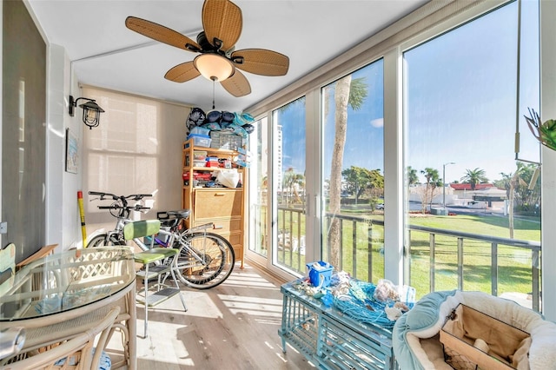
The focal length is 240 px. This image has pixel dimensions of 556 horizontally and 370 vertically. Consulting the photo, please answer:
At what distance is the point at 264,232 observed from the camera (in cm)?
371

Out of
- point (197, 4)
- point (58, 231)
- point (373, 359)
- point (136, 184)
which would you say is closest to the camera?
point (373, 359)

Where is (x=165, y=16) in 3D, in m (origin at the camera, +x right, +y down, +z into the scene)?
(-0.84, -1.26, 1.76)

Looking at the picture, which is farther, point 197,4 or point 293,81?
point 293,81

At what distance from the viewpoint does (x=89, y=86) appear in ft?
9.68

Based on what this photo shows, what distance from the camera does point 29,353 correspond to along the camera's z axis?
108 centimetres

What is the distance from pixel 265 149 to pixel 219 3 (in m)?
2.37

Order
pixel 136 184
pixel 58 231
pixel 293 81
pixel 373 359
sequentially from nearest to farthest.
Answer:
pixel 373 359, pixel 58 231, pixel 293 81, pixel 136 184

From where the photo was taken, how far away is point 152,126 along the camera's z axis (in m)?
3.39

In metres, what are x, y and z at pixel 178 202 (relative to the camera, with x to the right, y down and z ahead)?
(-1.52, 0.27, 3.60)

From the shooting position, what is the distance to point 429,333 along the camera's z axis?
38.9 inches

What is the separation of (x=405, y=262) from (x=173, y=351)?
1909mm

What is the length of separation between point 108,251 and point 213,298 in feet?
4.13

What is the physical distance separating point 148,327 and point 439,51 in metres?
3.20

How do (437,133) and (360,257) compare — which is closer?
(437,133)

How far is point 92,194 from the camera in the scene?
2715mm

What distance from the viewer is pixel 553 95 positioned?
122 centimetres

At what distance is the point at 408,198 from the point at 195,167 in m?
2.58

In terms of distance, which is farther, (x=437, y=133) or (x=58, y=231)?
(x=58, y=231)

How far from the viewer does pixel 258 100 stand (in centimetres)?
342

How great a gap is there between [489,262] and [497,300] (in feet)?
1.73

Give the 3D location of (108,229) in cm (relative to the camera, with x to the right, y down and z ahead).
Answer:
(-224, 59, 311)

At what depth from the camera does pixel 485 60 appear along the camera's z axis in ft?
4.78
